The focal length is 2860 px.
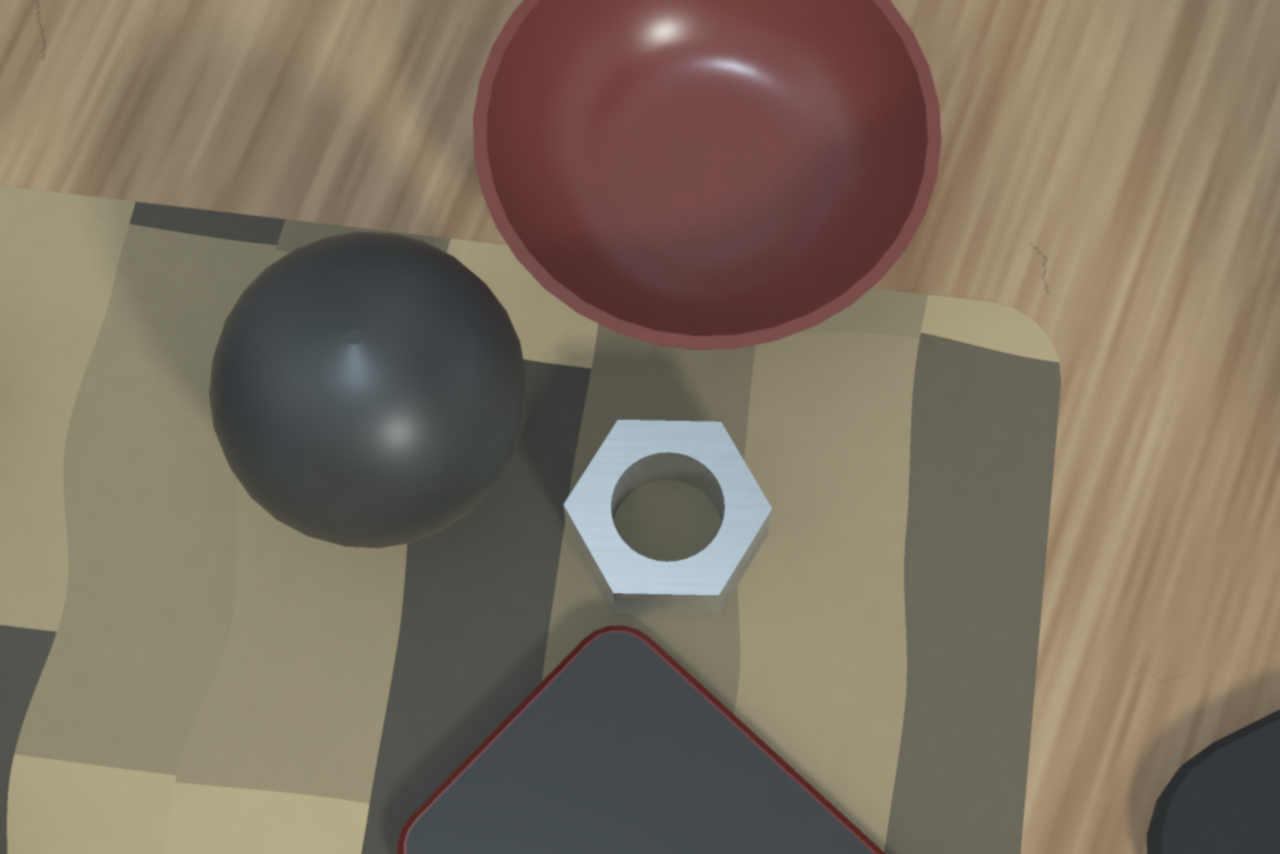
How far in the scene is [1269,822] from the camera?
0.60m

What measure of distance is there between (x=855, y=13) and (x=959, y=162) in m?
0.04

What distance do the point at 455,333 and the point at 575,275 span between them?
0.06 meters

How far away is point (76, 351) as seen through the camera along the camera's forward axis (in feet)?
2.11

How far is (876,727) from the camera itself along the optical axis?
0.61 m

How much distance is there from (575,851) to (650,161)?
159 mm

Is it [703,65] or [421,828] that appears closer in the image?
[421,828]

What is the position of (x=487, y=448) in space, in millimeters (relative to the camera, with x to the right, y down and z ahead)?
(-31, 4, 587)

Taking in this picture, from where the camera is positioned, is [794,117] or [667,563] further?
[794,117]

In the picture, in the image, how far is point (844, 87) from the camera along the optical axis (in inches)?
25.57

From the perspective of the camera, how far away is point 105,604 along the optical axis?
0.62m

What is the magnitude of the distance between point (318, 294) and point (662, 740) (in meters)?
0.12

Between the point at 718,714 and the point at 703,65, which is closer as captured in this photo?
the point at 718,714

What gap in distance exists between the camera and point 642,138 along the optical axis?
653mm

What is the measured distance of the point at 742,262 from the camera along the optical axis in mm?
644

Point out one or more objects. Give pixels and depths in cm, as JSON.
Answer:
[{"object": "nut", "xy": [681, 461], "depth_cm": 61.8}]

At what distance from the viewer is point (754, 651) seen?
0.62 m

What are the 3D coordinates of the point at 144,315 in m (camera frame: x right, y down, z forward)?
(-0.112, -0.025, 0.645)
